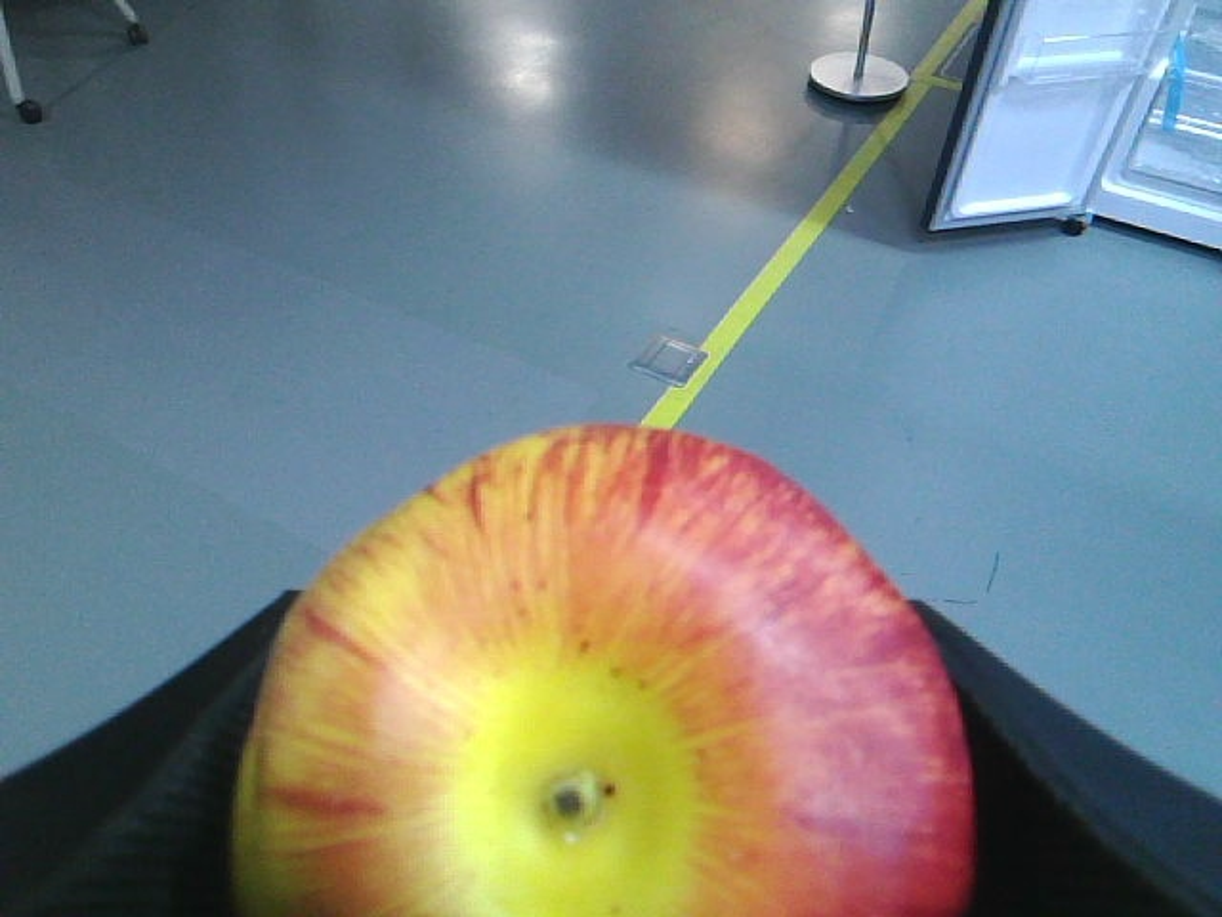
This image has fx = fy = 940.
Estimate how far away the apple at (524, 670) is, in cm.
9.1
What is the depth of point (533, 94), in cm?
264.1
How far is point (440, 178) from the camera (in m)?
2.299
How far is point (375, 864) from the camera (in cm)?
8.0
